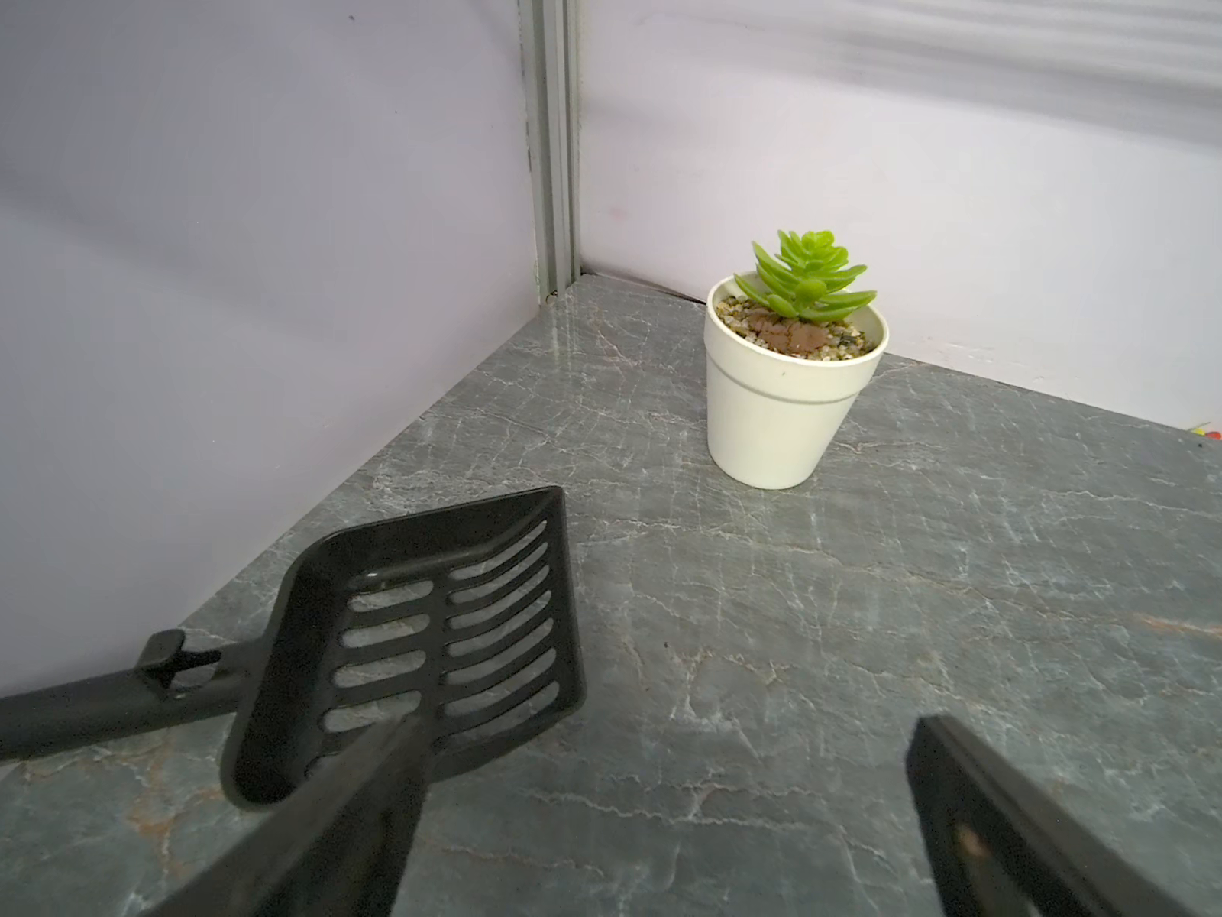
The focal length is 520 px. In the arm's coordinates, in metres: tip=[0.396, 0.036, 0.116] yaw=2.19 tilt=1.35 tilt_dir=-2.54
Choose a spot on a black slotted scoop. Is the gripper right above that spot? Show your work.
Black slotted scoop: pixel (435, 635)
Where the gripper would land: (629, 900)
Error right in the picture: about -0.085 m
Error up in the picture: about 0.079 m
Picture right, in the arm's axes = (cos(yaw), sin(yaw)) = (cos(2.19), sin(2.19)) = (-0.580, 0.814)
Picture up, in the arm's axes = (-sin(yaw), cos(yaw)) = (-0.814, -0.580)
Move = error right * picture right + error up * picture up = -0.085 * (-0.580, 0.814) + 0.079 * (-0.814, -0.580) = (-0.015, -0.115) m
New position = tip + move = (0.396, 0.036) + (-0.015, -0.115) = (0.381, -0.079) m
Length of the move = sqrt((-0.015)^2 + (-0.115)^2) = 0.116 m
Lined up (within 0.02 m)? 0.116 >= 0.02, so no
